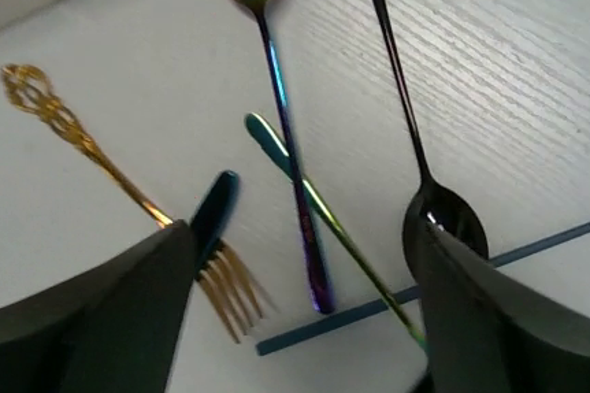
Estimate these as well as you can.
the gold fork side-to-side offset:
5 cm to the left
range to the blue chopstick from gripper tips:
16 cm
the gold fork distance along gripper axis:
6 cm
